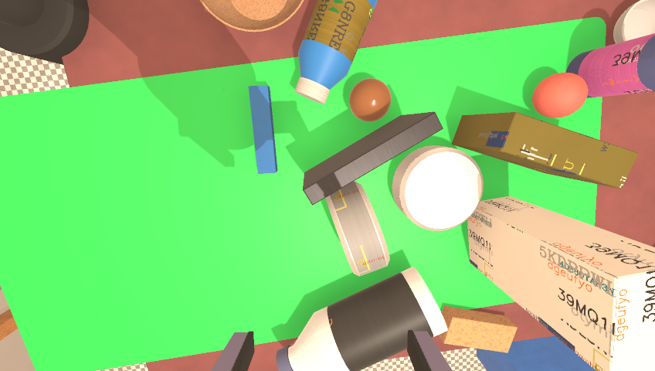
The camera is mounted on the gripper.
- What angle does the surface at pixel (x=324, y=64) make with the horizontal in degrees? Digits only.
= 29
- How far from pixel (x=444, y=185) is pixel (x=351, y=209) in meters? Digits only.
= 0.105
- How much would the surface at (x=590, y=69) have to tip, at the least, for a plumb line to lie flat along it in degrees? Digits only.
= 0
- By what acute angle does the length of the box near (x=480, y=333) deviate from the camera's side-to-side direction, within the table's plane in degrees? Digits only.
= 12
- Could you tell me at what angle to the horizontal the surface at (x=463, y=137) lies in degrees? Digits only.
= 90
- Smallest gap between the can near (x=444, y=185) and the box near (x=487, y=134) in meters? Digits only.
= 0.006
